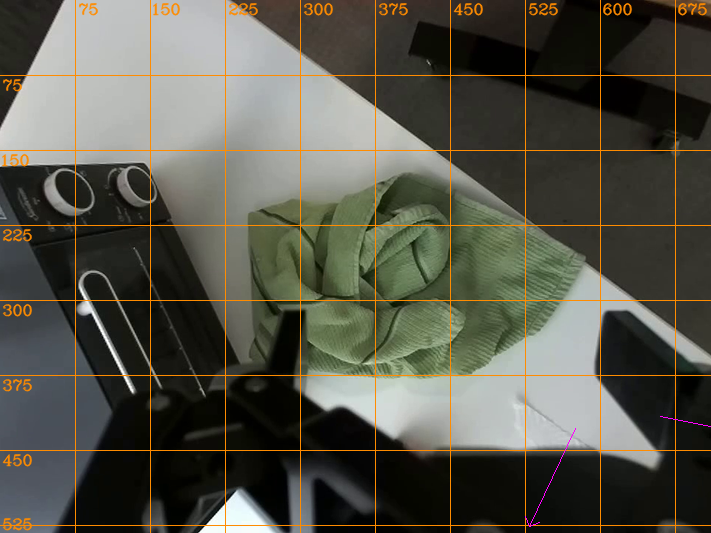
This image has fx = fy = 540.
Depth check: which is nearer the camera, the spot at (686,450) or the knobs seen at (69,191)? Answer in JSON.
{"answer": "spot at (686,450)"}
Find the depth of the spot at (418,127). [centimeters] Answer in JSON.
{"answer_cm": 130.8}
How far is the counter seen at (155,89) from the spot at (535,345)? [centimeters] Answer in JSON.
{"answer_cm": 51.7}
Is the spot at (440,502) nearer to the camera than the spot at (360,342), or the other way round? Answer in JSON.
{"answer": "spot at (440,502)"}
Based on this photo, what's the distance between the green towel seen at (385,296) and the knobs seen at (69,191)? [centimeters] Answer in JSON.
{"answer_cm": 32.1}
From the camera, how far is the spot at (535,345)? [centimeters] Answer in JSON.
{"answer_cm": 58.4}
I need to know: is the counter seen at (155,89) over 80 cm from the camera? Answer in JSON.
{"answer": false}
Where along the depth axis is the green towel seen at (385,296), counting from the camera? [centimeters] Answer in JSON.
{"answer_cm": 58.3}
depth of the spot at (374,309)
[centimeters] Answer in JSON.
{"answer_cm": 58.4}
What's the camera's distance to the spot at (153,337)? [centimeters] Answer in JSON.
{"answer_cm": 53.7}
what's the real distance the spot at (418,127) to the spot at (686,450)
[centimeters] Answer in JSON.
{"answer_cm": 127.6}
